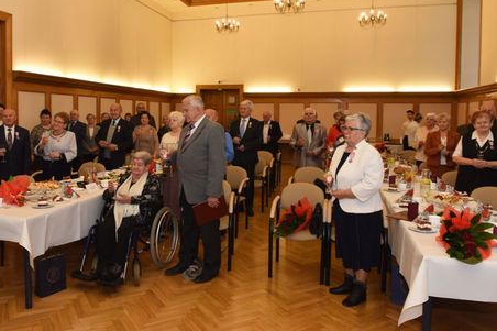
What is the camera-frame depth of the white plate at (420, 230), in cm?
335.5
